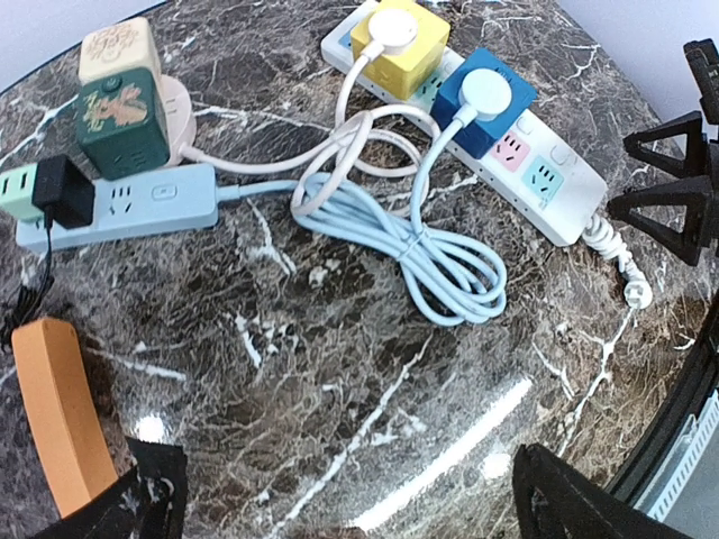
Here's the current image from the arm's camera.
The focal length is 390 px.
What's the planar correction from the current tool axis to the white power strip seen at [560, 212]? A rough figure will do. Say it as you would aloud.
right eighteen centimetres and up one centimetre

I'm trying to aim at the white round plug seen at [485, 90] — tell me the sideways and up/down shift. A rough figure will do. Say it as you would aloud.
right nine centimetres and up eleven centimetres

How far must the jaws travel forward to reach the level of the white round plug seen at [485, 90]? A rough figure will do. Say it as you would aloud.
twenty-one centimetres

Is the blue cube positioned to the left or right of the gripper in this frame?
right

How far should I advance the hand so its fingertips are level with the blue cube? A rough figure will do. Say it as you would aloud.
twenty-two centimetres

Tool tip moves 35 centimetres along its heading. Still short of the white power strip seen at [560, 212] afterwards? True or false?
false

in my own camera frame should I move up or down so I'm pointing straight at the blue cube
up

